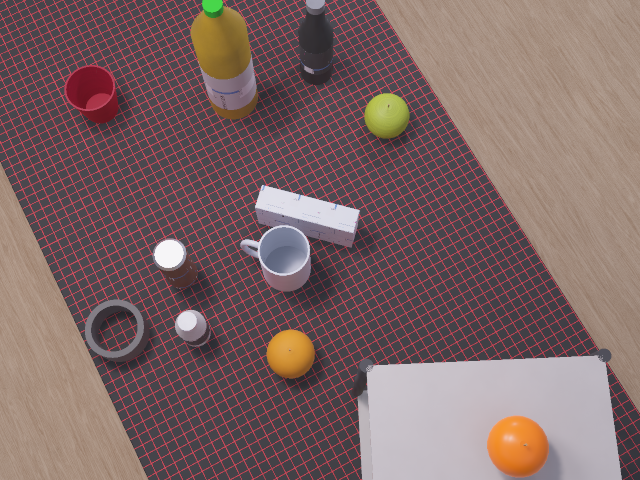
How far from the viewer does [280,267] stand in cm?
143.2

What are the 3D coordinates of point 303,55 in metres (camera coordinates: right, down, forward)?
(-0.029, -0.320, 1.447)

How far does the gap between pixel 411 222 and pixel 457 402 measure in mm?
458

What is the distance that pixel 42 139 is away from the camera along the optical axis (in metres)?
1.505

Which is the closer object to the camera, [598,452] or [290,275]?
[598,452]

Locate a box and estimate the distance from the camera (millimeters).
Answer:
[307,215], 1370 millimeters

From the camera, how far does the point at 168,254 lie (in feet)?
4.280

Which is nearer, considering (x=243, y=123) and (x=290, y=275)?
(x=290, y=275)

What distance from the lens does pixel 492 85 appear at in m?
2.408

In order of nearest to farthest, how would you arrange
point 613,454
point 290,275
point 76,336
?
point 613,454
point 290,275
point 76,336

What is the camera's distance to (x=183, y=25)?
5.149ft

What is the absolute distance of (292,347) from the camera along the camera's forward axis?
4.346 feet

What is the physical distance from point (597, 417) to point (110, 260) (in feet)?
2.729

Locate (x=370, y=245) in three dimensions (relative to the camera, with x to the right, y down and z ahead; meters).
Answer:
(0.088, 0.010, 1.447)

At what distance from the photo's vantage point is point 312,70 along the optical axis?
4.858 feet

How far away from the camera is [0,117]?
1.518 metres

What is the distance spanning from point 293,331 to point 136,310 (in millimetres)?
261

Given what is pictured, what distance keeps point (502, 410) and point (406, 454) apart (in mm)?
135
